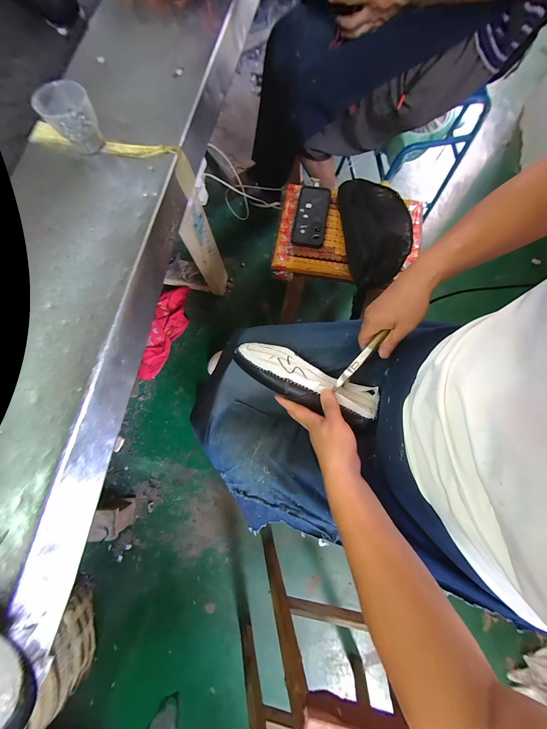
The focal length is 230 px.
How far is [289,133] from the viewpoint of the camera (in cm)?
67.1

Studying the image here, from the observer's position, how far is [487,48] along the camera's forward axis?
20.69 inches

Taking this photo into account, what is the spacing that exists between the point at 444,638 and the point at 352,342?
0.35m

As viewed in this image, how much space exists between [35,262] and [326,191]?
0.61 meters

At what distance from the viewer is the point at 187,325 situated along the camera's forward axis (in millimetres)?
1022

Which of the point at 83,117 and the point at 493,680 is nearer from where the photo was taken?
the point at 493,680

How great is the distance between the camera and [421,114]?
615 mm

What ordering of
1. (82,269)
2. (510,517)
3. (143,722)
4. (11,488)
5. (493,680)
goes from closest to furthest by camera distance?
(510,517), (493,680), (11,488), (82,269), (143,722)

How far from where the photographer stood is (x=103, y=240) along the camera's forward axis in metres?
0.31

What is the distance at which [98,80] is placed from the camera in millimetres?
362

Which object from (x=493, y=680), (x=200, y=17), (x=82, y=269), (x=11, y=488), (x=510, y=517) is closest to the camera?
(x=510, y=517)

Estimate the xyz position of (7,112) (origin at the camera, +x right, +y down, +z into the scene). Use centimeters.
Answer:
(-45.9, -43.5, 40.3)

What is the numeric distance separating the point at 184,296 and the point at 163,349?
241mm

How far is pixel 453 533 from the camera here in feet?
0.80

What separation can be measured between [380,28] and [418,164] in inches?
30.44

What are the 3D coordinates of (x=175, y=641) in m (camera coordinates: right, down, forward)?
(-0.337, 0.948, 0.800)

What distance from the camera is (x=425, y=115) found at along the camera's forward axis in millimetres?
620

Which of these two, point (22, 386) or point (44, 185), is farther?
point (44, 185)

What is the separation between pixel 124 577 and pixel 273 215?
1.57 meters

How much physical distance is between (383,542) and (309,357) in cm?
27.7

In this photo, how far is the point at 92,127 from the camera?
31.7 cm

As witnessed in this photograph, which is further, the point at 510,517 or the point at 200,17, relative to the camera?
the point at 200,17

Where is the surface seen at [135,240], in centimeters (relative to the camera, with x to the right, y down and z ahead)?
(-18.1, -16.2, 30.6)
